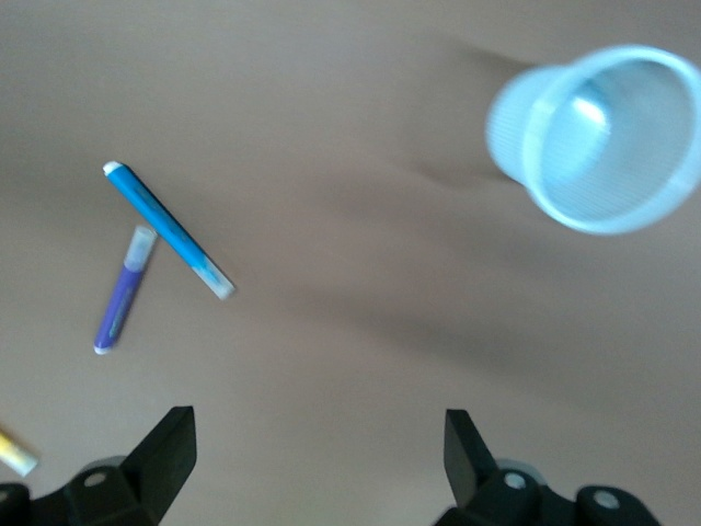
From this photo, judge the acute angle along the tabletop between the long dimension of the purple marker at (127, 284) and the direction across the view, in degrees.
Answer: 61
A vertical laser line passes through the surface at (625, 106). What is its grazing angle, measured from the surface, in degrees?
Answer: 0
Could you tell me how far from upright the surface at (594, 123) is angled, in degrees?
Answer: 84
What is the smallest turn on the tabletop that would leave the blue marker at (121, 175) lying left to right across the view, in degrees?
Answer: 54
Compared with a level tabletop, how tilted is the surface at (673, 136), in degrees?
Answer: 87
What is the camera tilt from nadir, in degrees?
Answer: 22
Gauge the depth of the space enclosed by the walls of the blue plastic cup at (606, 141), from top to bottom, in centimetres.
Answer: 8.4
